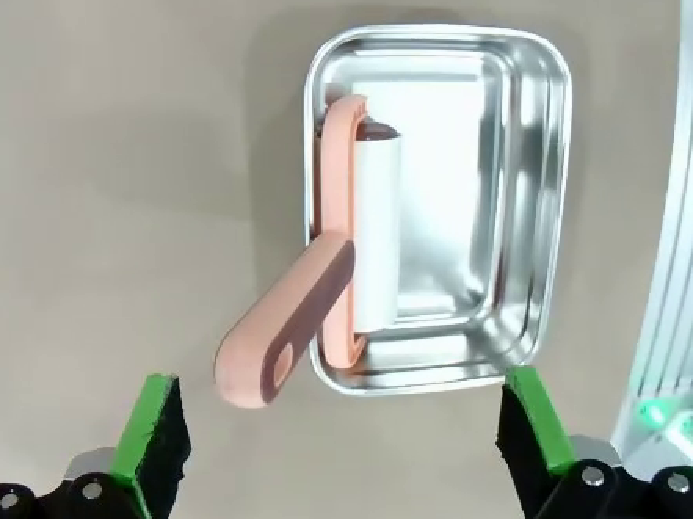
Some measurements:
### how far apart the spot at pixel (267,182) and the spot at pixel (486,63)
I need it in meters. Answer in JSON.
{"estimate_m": 0.137}

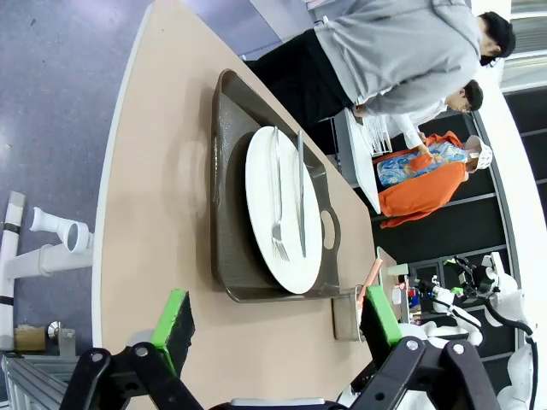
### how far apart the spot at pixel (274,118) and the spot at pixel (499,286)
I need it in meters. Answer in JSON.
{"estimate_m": 0.842}

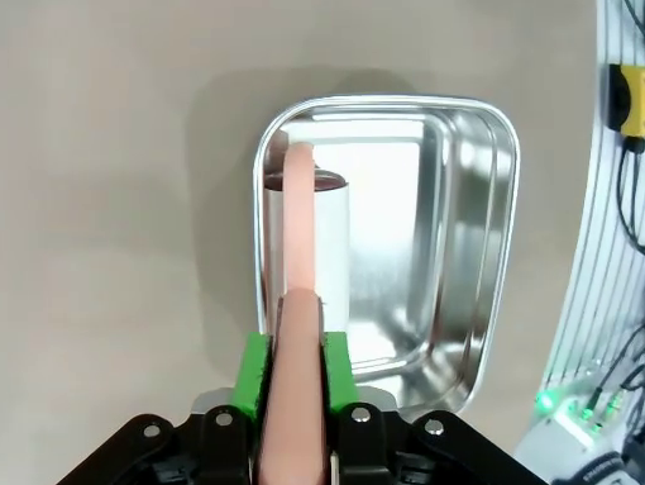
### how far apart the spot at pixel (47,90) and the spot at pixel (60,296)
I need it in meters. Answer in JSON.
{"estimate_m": 0.115}

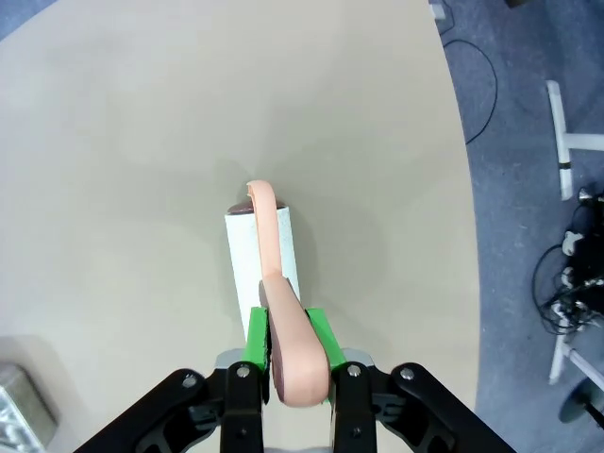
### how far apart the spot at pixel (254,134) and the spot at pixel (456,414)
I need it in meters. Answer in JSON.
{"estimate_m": 0.224}

